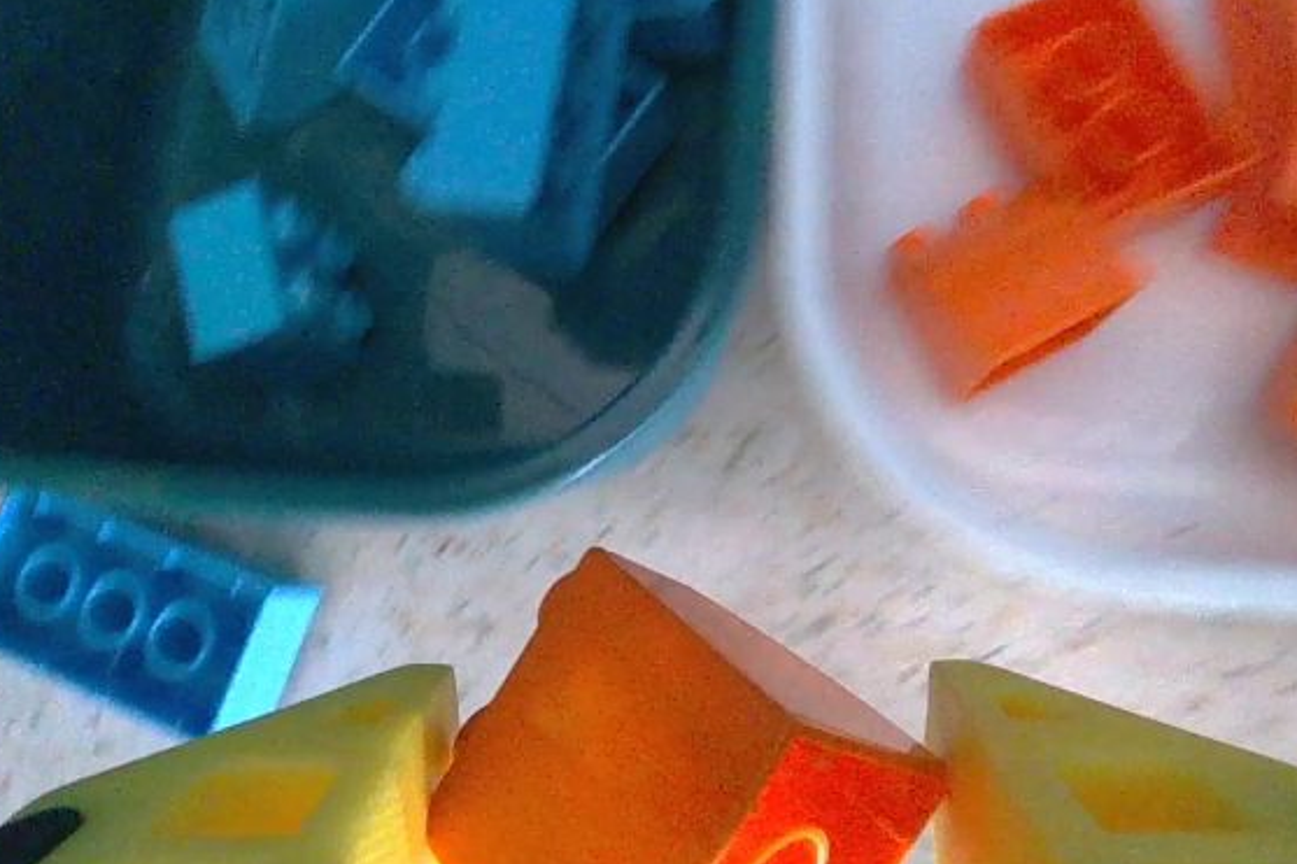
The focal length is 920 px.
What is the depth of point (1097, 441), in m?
0.175
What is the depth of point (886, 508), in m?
0.181
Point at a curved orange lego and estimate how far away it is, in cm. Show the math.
Location: (1023, 282)
Opposite edges: (916, 329), (1102, 227)
Size in pixels = sqrt((1102 - 916)**2 + (329 - 227)**2) = 212 px
True size ~ 3.7 cm
Depth = focal length * true size / size in pixels = 920 * 3.7 / 212 = 16.1 cm
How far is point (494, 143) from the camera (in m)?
0.143
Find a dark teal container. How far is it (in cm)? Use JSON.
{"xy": [75, 110], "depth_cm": 19.6}
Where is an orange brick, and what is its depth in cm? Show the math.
Location: (1095, 108)
Opposite edges: (1032, 1), (1168, 212)
Size in pixels = sqrt((1168 - 1032)**2 + (212 - 1)**2) = 251 px
True size ~ 4.8 cm
Depth = focal length * true size / size in pixels = 920 * 4.8 / 251 = 17.6 cm
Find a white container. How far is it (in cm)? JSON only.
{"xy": [1125, 471], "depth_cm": 17.3}
